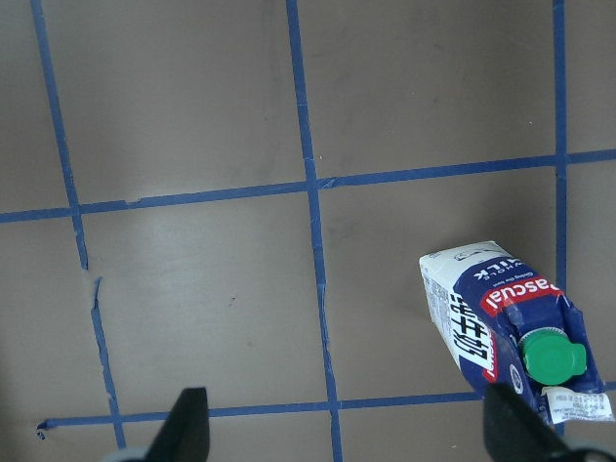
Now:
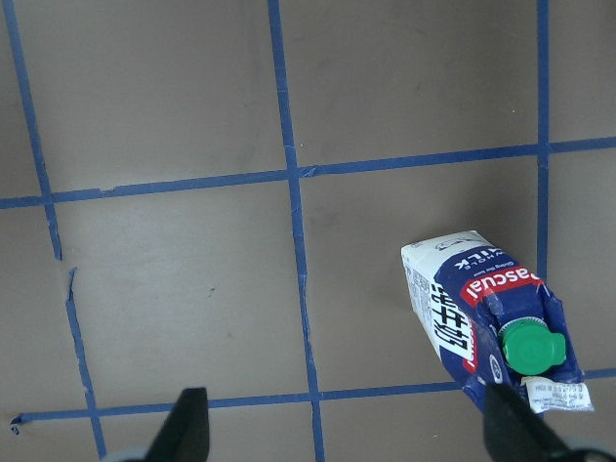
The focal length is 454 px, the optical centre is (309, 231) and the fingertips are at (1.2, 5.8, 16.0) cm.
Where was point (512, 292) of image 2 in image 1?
[531, 303]
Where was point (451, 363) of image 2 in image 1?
[471, 373]
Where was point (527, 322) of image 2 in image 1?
[547, 333]
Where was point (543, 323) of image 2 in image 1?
[563, 334]
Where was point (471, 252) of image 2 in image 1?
[489, 262]
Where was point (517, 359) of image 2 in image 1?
[538, 369]
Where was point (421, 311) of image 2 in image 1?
[440, 320]
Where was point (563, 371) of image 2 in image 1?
[584, 381]
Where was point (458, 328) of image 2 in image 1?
[477, 338]
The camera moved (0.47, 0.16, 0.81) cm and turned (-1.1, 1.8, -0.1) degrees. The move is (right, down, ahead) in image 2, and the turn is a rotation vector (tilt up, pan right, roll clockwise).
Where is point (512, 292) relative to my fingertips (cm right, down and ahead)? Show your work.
In image 1: (531, 303)
Lens distortion: small
With the camera's turn undone = (531, 303) rotated by (1.1, -1.8, 0.1) degrees = (513, 293)
Shift in x = 513 - 512 = 1 px, too small to triangulate
Depth ≈ 28.0 cm
Right of the camera = (x - centre x) × depth / focal length = (512 - 309) × 28.0 / 454 = 12.5 cm
Down from the camera = (y - centre y) × depth / focal length = (292 - 231) × 28.0 / 454 = 3.8 cm
Offset = (right, down, depth) - fingertips = (12.5, 3.8, 28.0) - (1.2, 5.8, 16.0) = (11.3, -2.0, 12.0) cm
Would the fingertips close on that exact spot? no
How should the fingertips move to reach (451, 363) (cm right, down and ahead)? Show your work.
In image 1: (471, 373)
Lens distortion: small
With the camera's turn undone = (471, 373) rotated by (1.1, -1.8, 0.1) degrees = (454, 362)
Shift in x = 454 - 451 = 3 px, too small to triangulate
Depth ≈ 34.2 cm
Right of the camera = (x - centre x) × depth / focal length = (451 - 309) × 34.2 / 454 = 10.7 cm
Down from the camera = (y - centre y) × depth / focal length = (363 - 231) × 34.2 / 454 = 9.9 cm
Offset = (right, down, depth) - fingertips = (10.7, 9.9, 34.2) - (1.2, 5.8, 16.0) = (9.5, 4.1, 18.2) cm
Would the fingertips close on that exact spot? no
